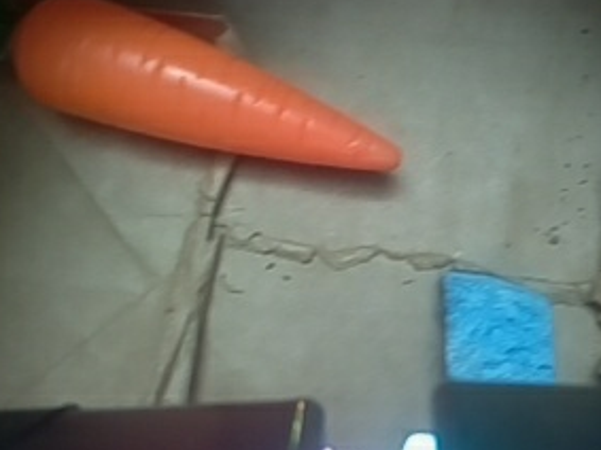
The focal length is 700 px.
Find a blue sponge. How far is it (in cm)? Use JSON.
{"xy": [500, 323], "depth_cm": 17.6}
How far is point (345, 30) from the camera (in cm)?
19.1
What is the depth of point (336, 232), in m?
0.18
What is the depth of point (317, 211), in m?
0.19
